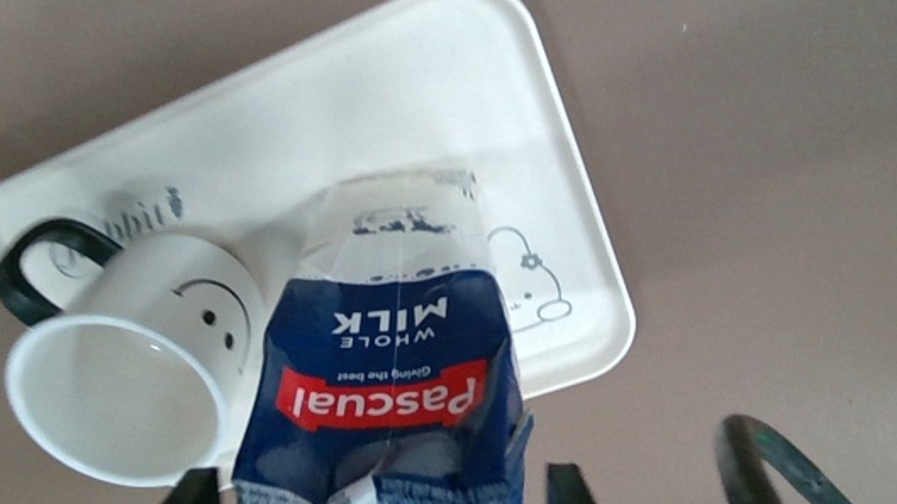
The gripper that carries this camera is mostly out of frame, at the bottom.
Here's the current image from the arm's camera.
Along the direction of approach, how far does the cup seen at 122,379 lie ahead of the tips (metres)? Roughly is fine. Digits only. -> 0.14
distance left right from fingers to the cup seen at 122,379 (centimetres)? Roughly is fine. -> 13 to the left
